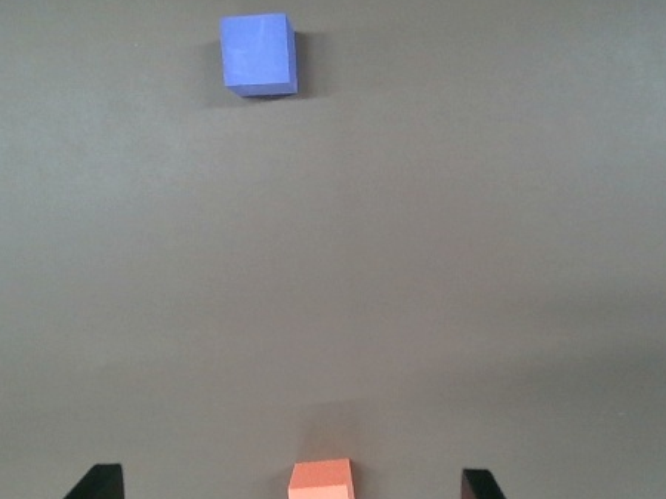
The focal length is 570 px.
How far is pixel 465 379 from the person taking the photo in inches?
23.65

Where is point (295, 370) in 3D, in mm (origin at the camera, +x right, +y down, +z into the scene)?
(-40, 130, 610)

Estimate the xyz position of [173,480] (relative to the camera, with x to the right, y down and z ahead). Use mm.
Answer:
(-179, 260, 632)

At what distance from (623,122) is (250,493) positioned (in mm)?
553

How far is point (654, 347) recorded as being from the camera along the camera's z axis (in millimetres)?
586

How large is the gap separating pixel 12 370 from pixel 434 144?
20.37 inches

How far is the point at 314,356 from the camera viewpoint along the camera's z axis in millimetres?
606

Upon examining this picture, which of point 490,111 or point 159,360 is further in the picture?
point 159,360

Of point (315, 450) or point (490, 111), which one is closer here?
point (490, 111)

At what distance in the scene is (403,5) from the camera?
561 mm

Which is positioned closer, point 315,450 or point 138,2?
point 138,2

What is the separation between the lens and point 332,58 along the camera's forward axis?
1.872 feet

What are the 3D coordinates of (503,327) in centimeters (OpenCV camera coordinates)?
(17.8, 8.2, 59.2)

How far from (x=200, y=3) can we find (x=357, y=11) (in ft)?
0.51

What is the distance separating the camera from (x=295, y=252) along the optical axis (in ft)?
1.95

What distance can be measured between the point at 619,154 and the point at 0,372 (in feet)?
2.28

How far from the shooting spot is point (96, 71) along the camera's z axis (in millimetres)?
584

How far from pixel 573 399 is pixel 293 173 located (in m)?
0.38

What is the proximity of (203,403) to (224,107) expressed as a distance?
31.5 cm

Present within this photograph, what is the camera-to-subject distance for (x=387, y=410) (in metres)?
0.61

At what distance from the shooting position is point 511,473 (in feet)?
2.00
